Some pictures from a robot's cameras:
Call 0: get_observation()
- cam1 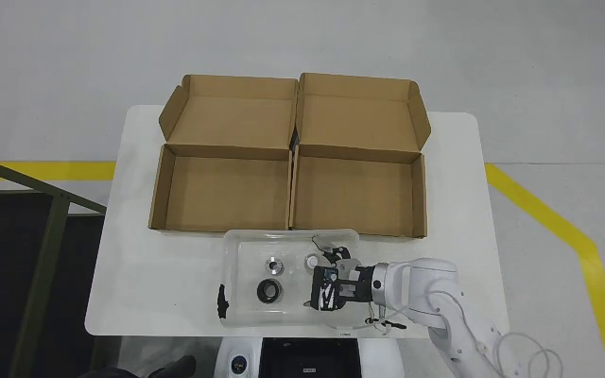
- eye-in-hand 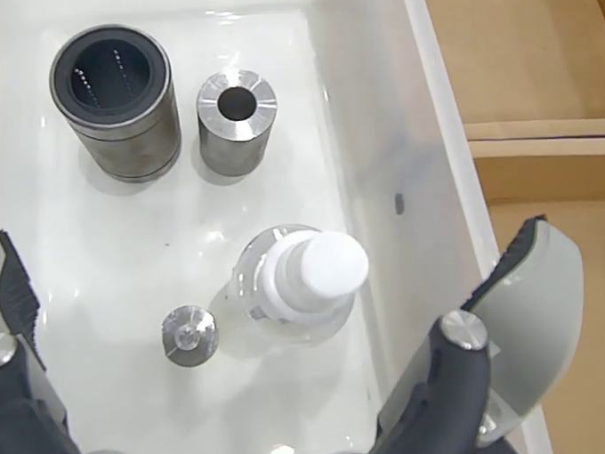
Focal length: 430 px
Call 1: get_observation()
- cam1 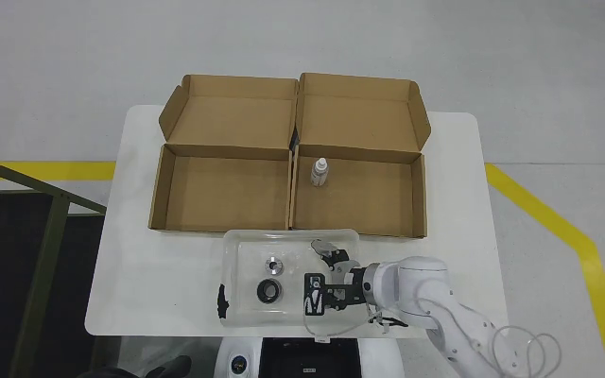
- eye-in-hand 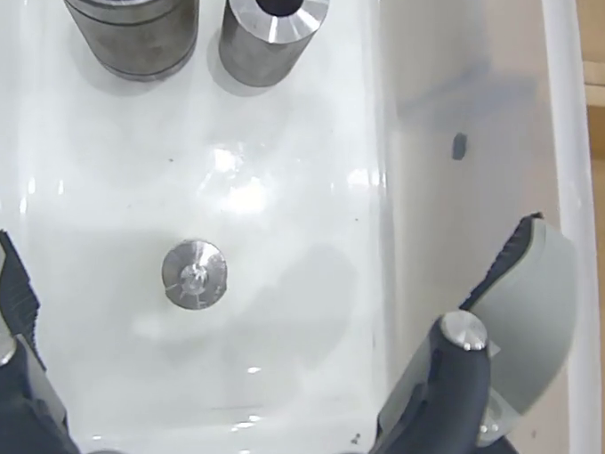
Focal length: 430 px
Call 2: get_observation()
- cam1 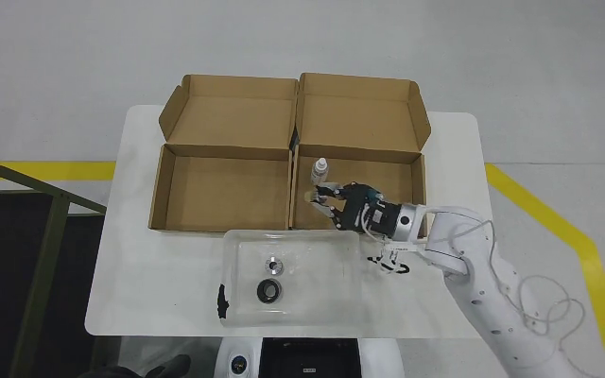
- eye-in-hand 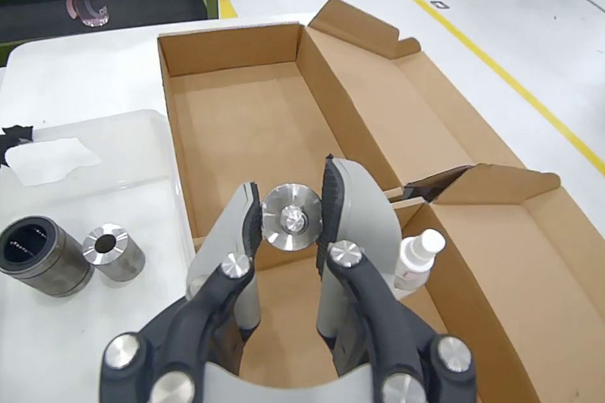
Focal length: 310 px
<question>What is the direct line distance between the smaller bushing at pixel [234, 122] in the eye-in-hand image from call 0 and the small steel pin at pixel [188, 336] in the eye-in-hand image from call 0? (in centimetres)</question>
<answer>It's about 9.8 cm.</answer>
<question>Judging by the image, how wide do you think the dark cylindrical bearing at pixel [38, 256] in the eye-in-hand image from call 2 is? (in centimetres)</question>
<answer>Somewhere near 5.5 cm.</answer>
